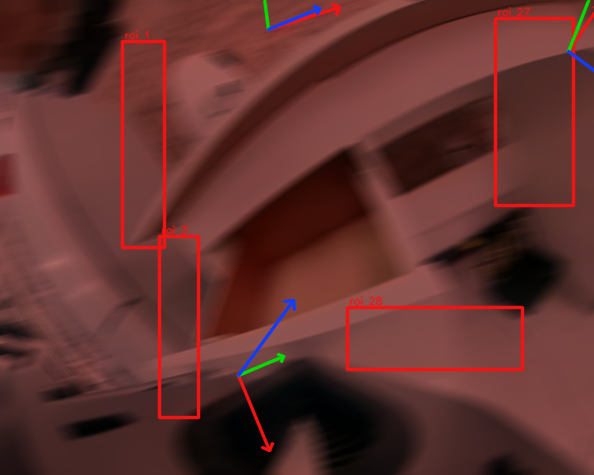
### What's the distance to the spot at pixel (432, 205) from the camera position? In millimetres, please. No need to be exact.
586 millimetres

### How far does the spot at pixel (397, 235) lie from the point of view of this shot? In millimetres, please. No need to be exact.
158 millimetres

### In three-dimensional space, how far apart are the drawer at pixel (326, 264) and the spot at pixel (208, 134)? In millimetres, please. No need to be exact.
260 millimetres

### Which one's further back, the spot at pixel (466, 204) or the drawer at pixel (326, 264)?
the spot at pixel (466, 204)

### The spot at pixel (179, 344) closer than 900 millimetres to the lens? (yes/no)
yes

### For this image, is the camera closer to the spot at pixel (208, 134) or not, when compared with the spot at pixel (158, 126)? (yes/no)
yes

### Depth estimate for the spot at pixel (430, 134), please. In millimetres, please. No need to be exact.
647 millimetres

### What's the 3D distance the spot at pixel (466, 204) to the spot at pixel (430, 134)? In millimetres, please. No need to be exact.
310 millimetres

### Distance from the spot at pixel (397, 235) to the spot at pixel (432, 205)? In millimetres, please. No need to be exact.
575 millimetres

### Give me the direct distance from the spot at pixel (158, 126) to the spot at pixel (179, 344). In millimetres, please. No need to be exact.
988 millimetres

